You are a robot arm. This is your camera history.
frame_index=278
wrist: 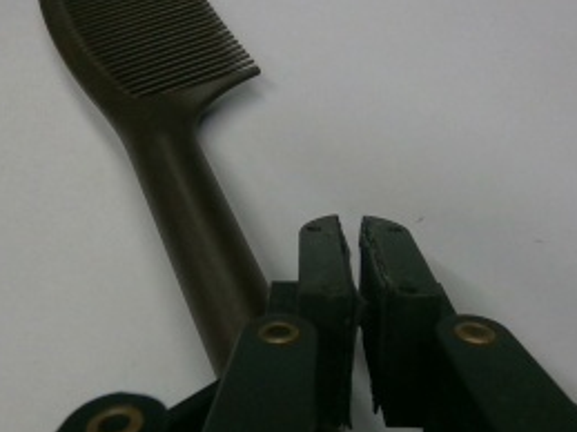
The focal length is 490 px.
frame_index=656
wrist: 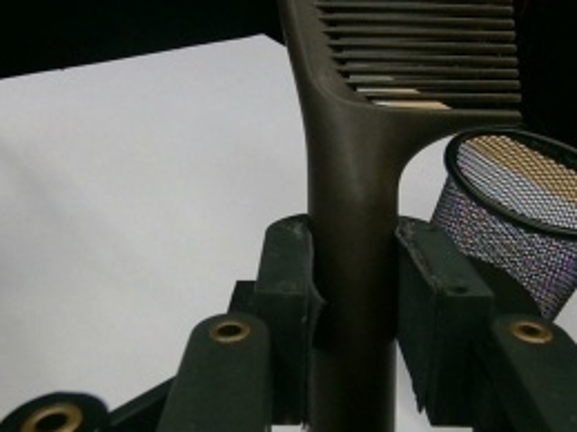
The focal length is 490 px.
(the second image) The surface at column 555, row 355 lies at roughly 0.061 meters from the camera.
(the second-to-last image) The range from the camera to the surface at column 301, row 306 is 0.075 meters.
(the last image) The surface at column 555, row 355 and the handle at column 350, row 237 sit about 0.034 meters from each other.
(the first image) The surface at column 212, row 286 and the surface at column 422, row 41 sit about 0.107 meters from each other.
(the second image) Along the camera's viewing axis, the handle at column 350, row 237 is 0.079 meters out.
